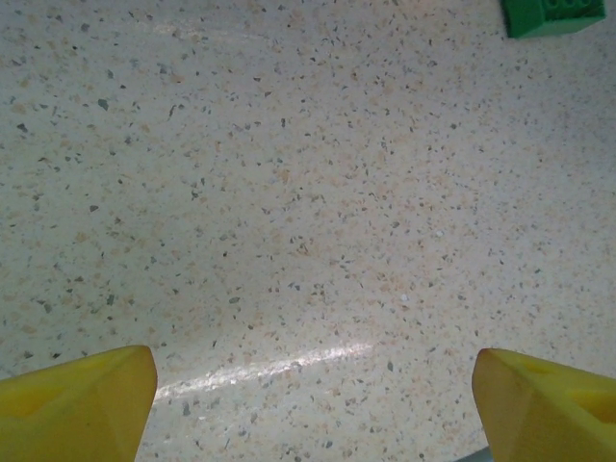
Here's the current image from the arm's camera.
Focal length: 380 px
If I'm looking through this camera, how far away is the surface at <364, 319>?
That's 18.6 centimeters.
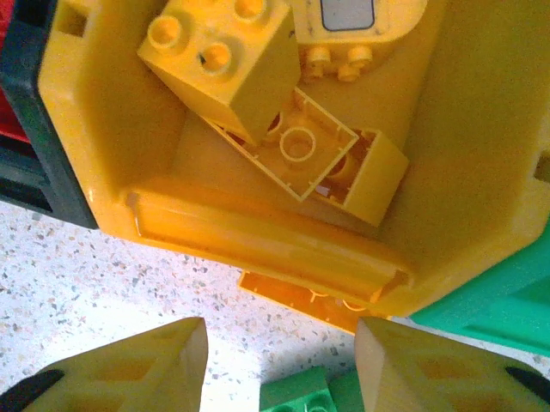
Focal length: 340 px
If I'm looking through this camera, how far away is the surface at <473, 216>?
That's 8.4 centimeters.
